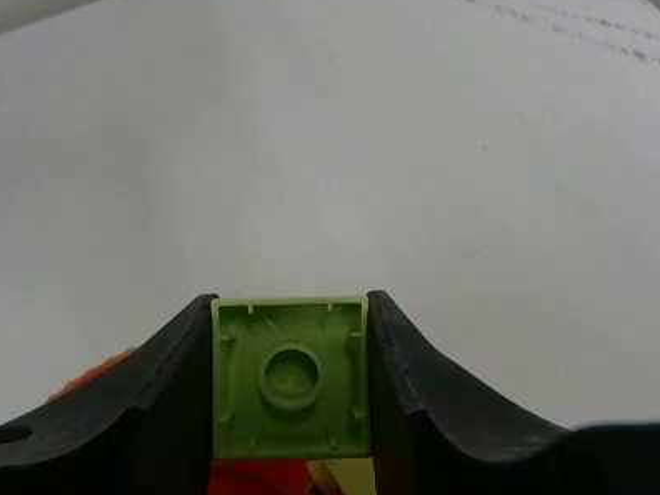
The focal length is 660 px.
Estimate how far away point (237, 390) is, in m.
0.127
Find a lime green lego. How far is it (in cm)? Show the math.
Pixel: (290, 355)
Opposite edges: (289, 299), (291, 457)
Span in the image = sqrt((291 - 289)^2 + (457 - 299)^2) = 158 px
Actual span ≈ 3.0 cm
Distance from the camera = focal length * actual span / span in the image = 660 * 3.0 / 158 = 12.5 cm
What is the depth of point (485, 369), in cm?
25.7
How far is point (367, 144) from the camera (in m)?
0.329
